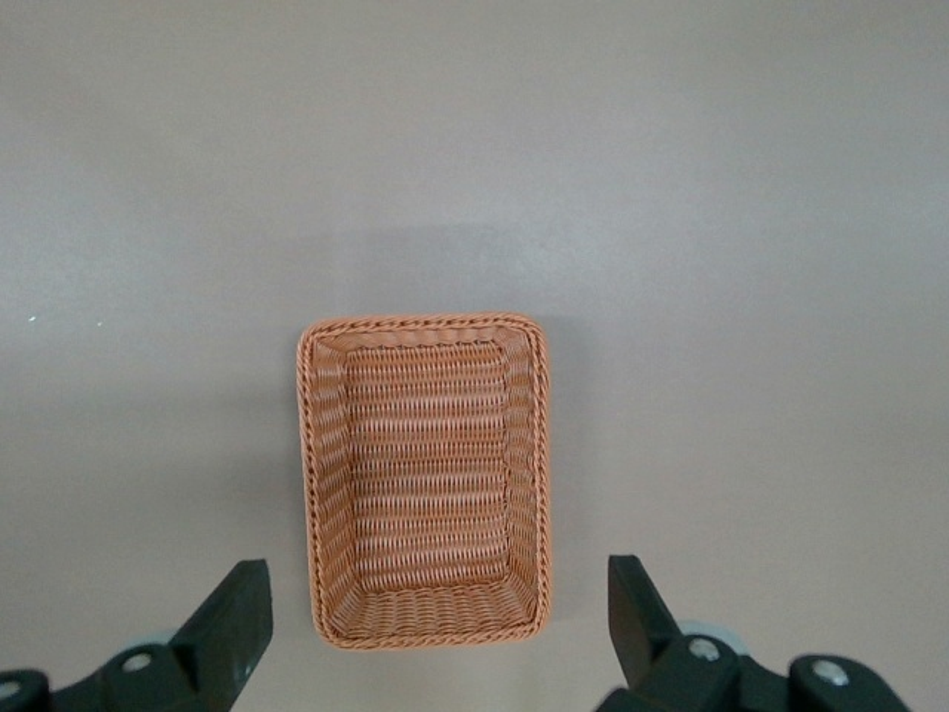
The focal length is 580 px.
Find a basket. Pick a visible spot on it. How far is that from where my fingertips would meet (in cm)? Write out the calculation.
Where the fingertips would meet: at (440, 567), depth ~ 16.4 cm
Basket: at (423, 408), depth ~ 61.8 cm
Ahead = object depth - fingertip depth = 61.8 - 16.4 = 45.4 cm
Right of the fingertips ~ -4.8 cm
Down from the fingertips ~ -0.6 cm
Total distance = sqrt(ahead**2 + right**2 + down**2) = sqrt(45.4**2 + (-4.8)**2 + (-0.6)**2) = 45.7 cm
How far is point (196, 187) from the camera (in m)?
0.588
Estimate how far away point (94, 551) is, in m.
0.622
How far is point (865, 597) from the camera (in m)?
0.659
